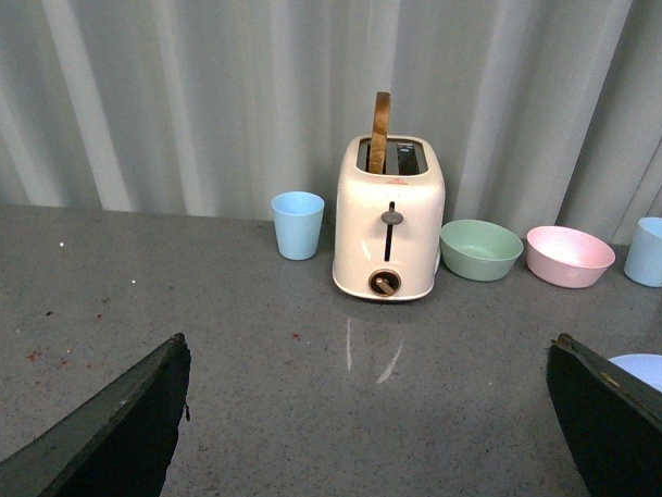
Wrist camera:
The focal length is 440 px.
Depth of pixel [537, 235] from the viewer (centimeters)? 69cm.
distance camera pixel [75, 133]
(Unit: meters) 0.74m.
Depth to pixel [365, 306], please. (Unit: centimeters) 57cm.
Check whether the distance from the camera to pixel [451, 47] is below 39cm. No.
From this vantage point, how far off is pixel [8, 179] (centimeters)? 79cm.
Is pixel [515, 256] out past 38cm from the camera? Yes.
